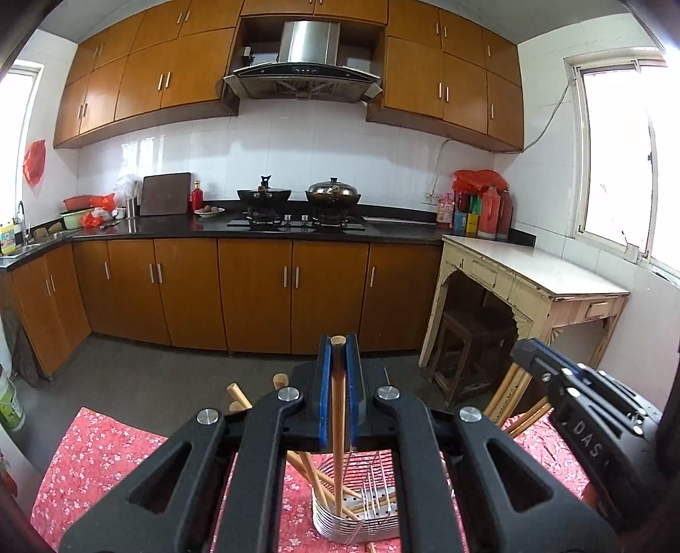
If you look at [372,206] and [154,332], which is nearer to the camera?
[154,332]

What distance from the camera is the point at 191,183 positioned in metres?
1.520

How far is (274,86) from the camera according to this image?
118.8 cm

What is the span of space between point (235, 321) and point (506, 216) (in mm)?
1865

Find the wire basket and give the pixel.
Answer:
(357, 519)

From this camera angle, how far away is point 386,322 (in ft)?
4.755

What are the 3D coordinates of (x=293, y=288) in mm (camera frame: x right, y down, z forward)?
(-229, 57, 1291)

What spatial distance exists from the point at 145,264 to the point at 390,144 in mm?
1702

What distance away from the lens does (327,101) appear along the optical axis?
4.836 feet

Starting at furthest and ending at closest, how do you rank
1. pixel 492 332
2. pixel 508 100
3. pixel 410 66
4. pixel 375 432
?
1. pixel 508 100
2. pixel 410 66
3. pixel 492 332
4. pixel 375 432

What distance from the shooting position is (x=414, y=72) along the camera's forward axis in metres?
1.142

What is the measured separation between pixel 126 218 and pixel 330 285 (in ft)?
5.139

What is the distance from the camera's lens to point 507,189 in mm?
1592

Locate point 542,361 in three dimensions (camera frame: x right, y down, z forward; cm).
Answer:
(12.1, 5.1, 11.6)

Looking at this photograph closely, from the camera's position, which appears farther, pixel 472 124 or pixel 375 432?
pixel 472 124

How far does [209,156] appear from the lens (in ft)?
4.864

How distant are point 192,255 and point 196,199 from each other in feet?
1.841

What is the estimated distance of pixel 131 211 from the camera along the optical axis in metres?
1.412
